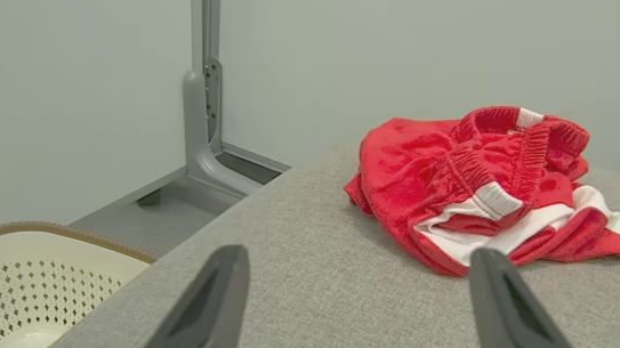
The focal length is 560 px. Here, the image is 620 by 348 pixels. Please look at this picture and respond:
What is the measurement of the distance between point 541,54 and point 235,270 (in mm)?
786

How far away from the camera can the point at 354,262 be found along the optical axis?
329 mm

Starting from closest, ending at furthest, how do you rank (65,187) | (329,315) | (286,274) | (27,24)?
(329,315) → (286,274) → (27,24) → (65,187)

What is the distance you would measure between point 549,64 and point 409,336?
2.045 feet

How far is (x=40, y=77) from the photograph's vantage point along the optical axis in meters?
0.72

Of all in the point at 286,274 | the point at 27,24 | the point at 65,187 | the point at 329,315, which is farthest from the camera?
the point at 65,187

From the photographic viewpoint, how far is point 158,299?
0.999 feet

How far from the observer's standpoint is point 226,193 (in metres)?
1.01

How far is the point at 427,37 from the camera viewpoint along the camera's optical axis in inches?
33.63

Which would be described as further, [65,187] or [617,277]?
[65,187]

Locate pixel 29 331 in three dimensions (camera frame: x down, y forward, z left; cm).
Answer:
(20.4, 71.9, 36.3)

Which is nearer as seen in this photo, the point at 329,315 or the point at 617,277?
the point at 329,315

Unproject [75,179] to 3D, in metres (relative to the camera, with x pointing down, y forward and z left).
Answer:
(0.009, 0.811, 0.330)

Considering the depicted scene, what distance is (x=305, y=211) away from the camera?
1.275 ft

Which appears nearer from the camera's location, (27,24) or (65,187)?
(27,24)

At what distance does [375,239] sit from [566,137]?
15.3cm

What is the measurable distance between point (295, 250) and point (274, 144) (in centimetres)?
73.3

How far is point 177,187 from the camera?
104.8 cm

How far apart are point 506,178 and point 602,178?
177 millimetres

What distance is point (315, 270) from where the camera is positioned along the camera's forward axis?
322mm

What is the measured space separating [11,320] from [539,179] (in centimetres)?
66.3

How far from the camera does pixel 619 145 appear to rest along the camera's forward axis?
0.76 m

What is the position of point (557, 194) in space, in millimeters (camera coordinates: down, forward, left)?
(13, 357, -163)
